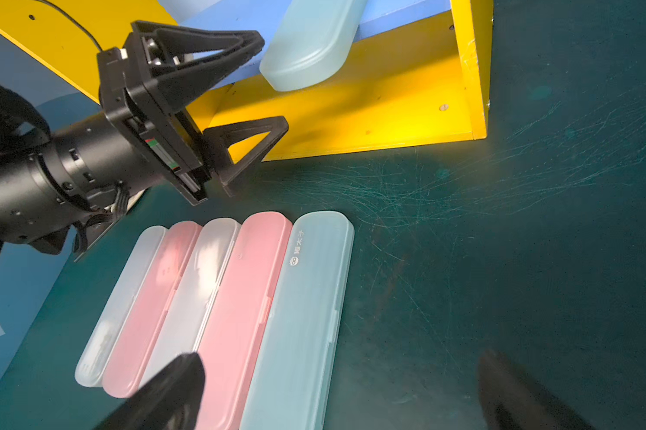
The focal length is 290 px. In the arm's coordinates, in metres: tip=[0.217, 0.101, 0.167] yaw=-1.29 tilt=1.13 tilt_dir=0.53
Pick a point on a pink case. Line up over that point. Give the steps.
Pink case: at (230, 345)
Spot straight below the gripper: (438, 401)
Error right in the image ≈ -0.199 m
Error up in the image ≈ 0.048 m
Image right, in the arm's axes = (cos(yaw), sin(yaw)) = (cos(-1.29), sin(-1.29)) = (0.277, -0.961)
Image up, in the arm's axes = (-sin(yaw), cos(yaw)) = (0.961, 0.277)
Move = error right × image right + error up × image up = -0.199 × (0.277, -0.961) + 0.048 × (0.961, 0.277) = (-0.009, 0.205) m
New position = tip + move = (0.217, 0.101) + (-0.009, 0.205) = (0.208, 0.306) m
Length of the move = √((-0.009)² + 0.205²) = 0.205 m
Lined up before the move (within 0.02 m)? 0.205 ≥ 0.02, so no
